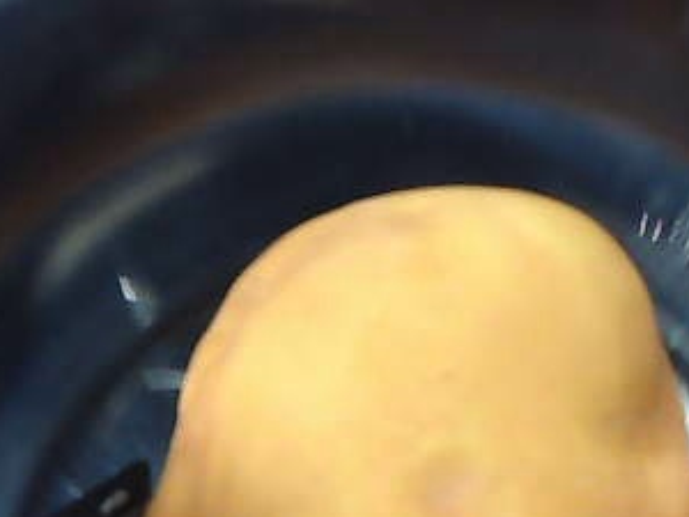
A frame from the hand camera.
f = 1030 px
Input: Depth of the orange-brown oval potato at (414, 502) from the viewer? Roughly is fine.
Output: ~85 millimeters
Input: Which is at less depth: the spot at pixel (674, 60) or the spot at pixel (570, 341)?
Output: The spot at pixel (570, 341)
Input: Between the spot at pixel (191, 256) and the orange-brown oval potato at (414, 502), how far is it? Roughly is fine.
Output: ~95 millimeters
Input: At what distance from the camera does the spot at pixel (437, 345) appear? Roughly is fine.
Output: ~90 millimeters
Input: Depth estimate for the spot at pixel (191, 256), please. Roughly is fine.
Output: ~173 millimeters
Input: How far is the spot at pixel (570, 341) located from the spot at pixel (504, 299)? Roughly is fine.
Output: ~7 millimeters
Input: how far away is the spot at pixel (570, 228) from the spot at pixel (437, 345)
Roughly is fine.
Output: ~21 millimeters
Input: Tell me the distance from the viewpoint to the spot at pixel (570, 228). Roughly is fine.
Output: ~101 millimeters
